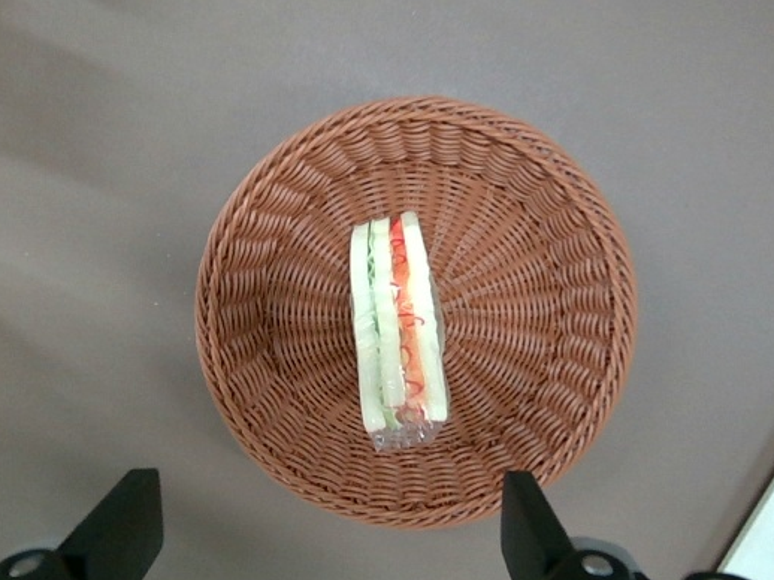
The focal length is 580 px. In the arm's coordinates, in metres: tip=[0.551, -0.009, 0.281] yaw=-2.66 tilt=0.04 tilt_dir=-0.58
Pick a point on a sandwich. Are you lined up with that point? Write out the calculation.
Sandwich: at (401, 323)
Going straight down, the gripper lands at: (363, 342)
Offset right in the picture: about 0.023 m
Offset up in the picture: about 0.009 m
Picture right, in the arm's axes = (cos(yaw), sin(yaw)) = (cos(-2.66), sin(-2.66)) = (-0.886, -0.463)
Picture up, in the arm's axes = (-sin(yaw), cos(yaw)) = (0.463, -0.886)
Move = offset right * picture right + offset up * picture up = 0.023 * (-0.886, -0.463) + 0.009 * (0.463, -0.886) = (-0.016, -0.019) m
Target = tip + move = (0.551, -0.009) + (-0.016, -0.019) = (0.535, -0.028) m
Length of the move = sqrt((-0.016)^2 + (-0.019)^2) = 0.025 m
Lined up (within 0.02 m)? 0.025 >= 0.02, so no
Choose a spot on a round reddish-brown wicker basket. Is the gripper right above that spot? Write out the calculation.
Round reddish-brown wicker basket: at (271, 374)
Going straight down, the gripper lands at: (363, 342)
Offset right in the picture: about -0.073 m
Offset up in the picture: about -0.042 m
Picture right, in the arm's axes = (cos(yaw), sin(yaw)) = (cos(-2.66), sin(-2.66)) = (-0.886, -0.463)
Picture up, in the arm's axes = (-sin(yaw), cos(yaw)) = (0.463, -0.886)
Move = offset right * picture right + offset up * picture up = -0.073 * (-0.886, -0.463) + (-0.042) * (0.463, -0.886) = (0.045, 0.071) m
Target = tip + move = (0.551, -0.009) + (0.045, 0.071) = (0.596, 0.062) m
Length of the move = sqrt(0.045^2 + 0.071^2) = 0.084 m
Lined up (within 0.02 m)? 0.084 >= 0.02, so no
